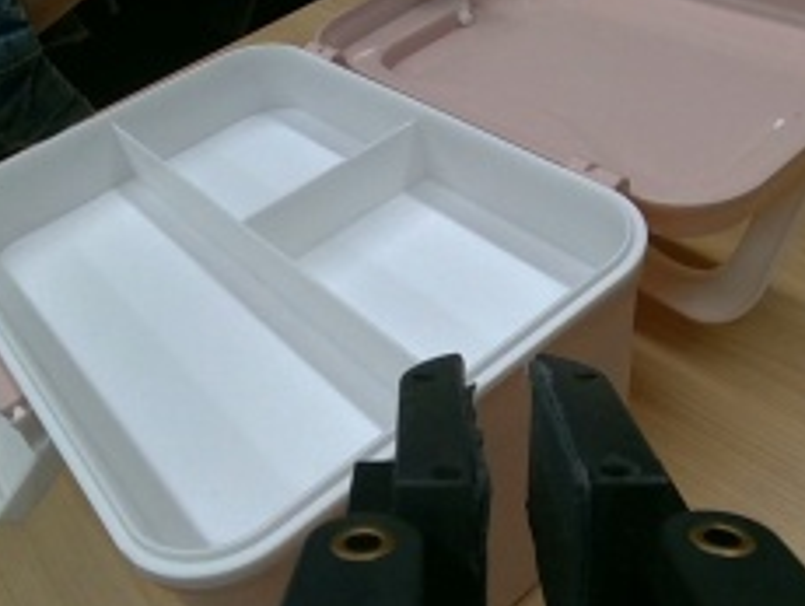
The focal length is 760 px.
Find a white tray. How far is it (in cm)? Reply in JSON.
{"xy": [257, 274], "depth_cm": 24.8}
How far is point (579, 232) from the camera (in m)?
0.230
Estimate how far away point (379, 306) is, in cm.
23.8
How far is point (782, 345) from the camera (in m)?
0.335
